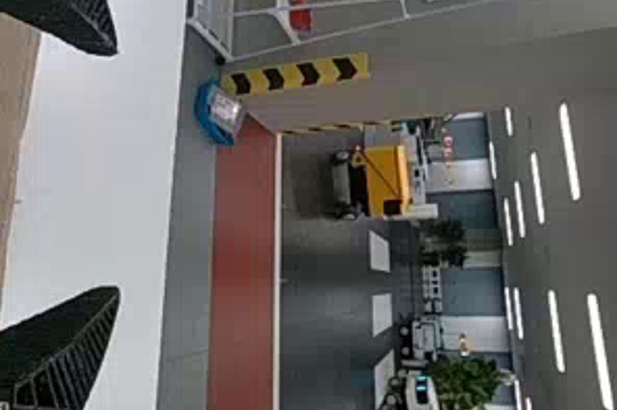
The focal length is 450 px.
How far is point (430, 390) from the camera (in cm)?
664.2
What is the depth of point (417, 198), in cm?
935.7
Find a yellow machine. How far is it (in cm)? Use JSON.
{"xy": [369, 171], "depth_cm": 470.4}
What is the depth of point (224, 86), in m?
2.457
